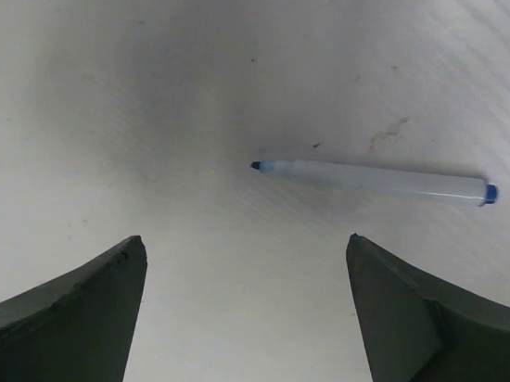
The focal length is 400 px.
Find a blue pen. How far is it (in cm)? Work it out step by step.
Position in the image: (374, 179)
Edge pixels: (253, 162), (497, 194)
Apparent size = √((497 - 253)² + (194 - 162)²) = 246 px
Physical size ≈ 8.9 cm
Depth = focal length · physical size / apparent size = 400 · 8.9 / 246 = 14.5 cm
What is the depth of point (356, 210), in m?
0.160
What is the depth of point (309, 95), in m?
0.132
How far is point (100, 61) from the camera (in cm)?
13.6
